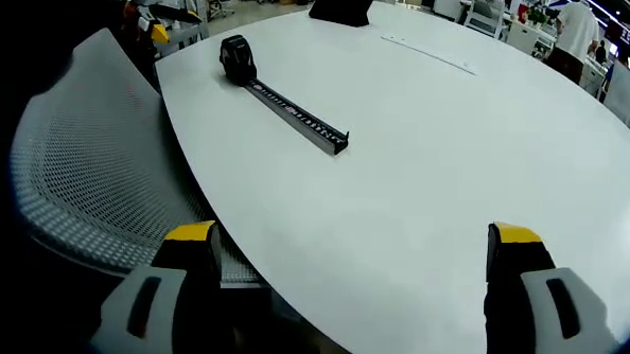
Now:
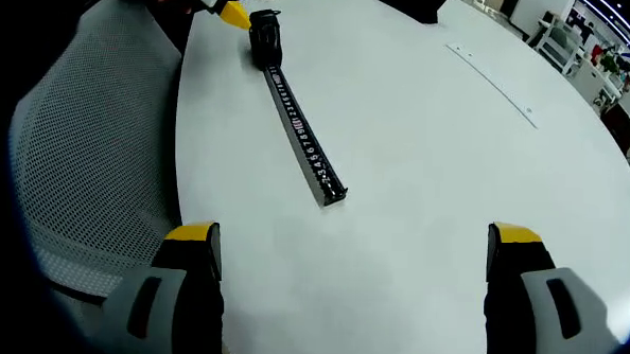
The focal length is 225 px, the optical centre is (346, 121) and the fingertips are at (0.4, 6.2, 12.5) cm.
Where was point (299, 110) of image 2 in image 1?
[287, 101]
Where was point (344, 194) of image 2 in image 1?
[346, 140]
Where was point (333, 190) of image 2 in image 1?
[338, 139]
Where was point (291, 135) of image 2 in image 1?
[287, 118]
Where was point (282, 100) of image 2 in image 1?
[269, 99]
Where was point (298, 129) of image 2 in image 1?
[293, 112]
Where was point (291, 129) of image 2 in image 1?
[286, 114]
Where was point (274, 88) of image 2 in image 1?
[258, 94]
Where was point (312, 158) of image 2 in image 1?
[312, 126]
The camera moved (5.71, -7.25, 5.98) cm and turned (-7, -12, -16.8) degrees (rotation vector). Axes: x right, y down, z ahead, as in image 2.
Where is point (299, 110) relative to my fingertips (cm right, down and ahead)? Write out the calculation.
Match in image 1: (287, 101)
Lens distortion: small
Without the rotation = (287, 101) rotated by (7, 12, 16.8) degrees = (346, 65)
Parallax in x = 346 - 299 = 47 px
Pixels from centre = 346 - 346 = 0 px
Depth = (focal length · move right - pixels from centre · move ahead) / parallax = (225 · 5.71 - 0 · 5.98) / 47 = (1284.75 - 0) / 47 = 1284.75 / 47 = 27.3 cm
Right of the camera = (x - centre x) · depth / focal length = (299 - 346) · 27.3 / 225 = -5.7 cm
Down from the camera = (y - centre y) · depth / focal length = (110 - 121) · 27.3 / 225 = -1.3 cm
From the fingertips = (right, down, depth) - fingertips = (-5.7, -1.3, 27.3) - (0.4, 6.2, 12.5) = (-6.1, -7.5, 14.8) cm
Between the fingers? no
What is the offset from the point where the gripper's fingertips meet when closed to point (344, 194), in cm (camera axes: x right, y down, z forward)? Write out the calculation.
Match in image 1: (346, 140)
Lens distortion: small
Without the rotation = (346, 140) rotated by (7, 12, 16.8) degrees = (392, 119)
Parallax in y = 119 - 194 = -75 px
Pixels from centre = 119 - 121 = -2 px
Depth = (focal length · move down - pixels from centre · move ahead) / parallax = (225 · (-7.25) - (-2) · 5.98) / (-75) = (-1631.25 - (-11.96)) / (-75) = -1619.29 / (-75) = 21.6 cm
Right of the camera ≈ -0.3 cm
Down from the camera ≈ 7.3 cm
From the fingertips = (right, down, depth) - fingertips = (-0.3, 7.3, 21.6) - (0.4, 6.2, 12.5) = (-0.7, 1.1, 9.1) cm
Between the fingers? no
